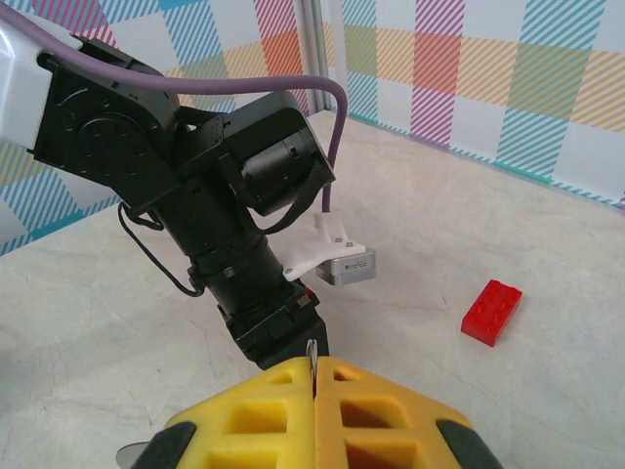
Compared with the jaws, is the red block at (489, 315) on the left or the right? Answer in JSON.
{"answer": "right"}
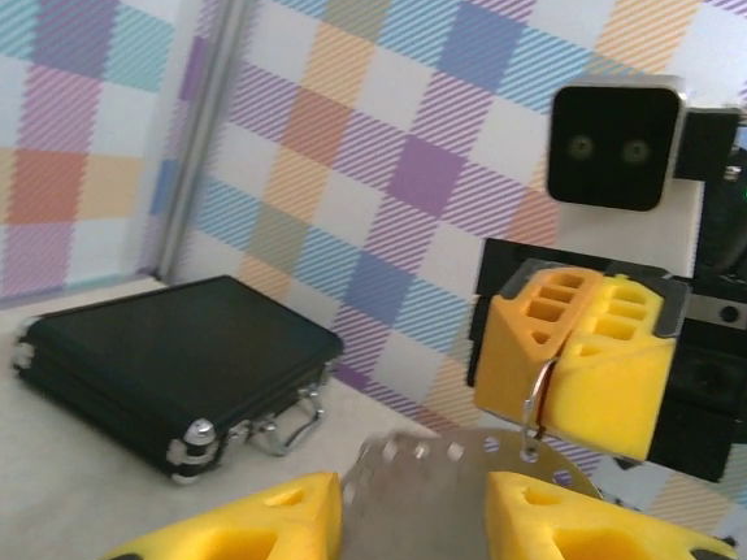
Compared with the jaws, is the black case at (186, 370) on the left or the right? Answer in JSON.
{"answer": "left"}
